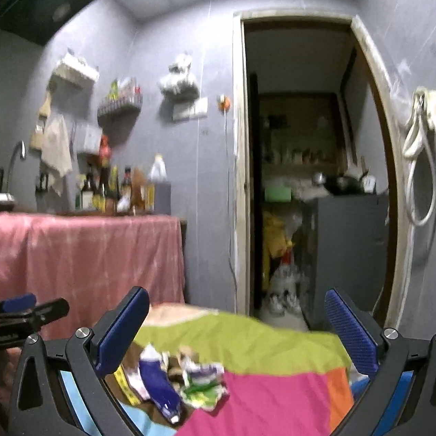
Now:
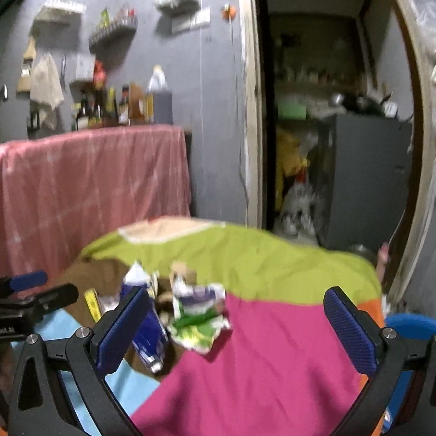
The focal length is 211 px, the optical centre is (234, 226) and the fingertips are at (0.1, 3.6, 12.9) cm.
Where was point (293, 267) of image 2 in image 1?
[276, 348]
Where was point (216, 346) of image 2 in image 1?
[219, 405]
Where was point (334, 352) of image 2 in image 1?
[309, 407]
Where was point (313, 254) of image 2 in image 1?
[294, 336]
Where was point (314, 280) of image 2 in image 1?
[293, 357]
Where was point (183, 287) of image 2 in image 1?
[193, 365]
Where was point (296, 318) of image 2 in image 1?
[279, 385]
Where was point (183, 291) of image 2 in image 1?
[194, 368]
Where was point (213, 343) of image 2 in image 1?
[217, 402]
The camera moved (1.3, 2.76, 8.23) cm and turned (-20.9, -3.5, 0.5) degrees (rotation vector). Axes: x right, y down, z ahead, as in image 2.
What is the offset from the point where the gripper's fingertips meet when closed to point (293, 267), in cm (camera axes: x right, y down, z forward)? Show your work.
In image 1: (276, 348)
Lens distortion: too large to triangulate
Estimated depth ≈ 29.1 cm
Right of the camera ≈ 8.6 cm
Down from the camera ≈ 5.8 cm
Offset = (right, down, depth) − fingertips = (8.6, 5.8, 29.1) − (0.1, 3.6, 12.9) = (8.5, 2.2, 16.2) cm
If I closed now, would that point be between the fingertips? no
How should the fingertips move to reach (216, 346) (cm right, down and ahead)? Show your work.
In image 1: (219, 405)
Lens distortion: too large to triangulate
Estimated depth ≈ 18.1 cm
Right of the camera ≈ -1.7 cm
Down from the camera ≈ 11.6 cm
Offset = (right, down, depth) − fingertips = (-1.7, 11.6, 18.1) − (0.1, 3.6, 12.9) = (-1.8, 8.0, 5.2) cm
If I closed now, would that point be between the fingertips? no
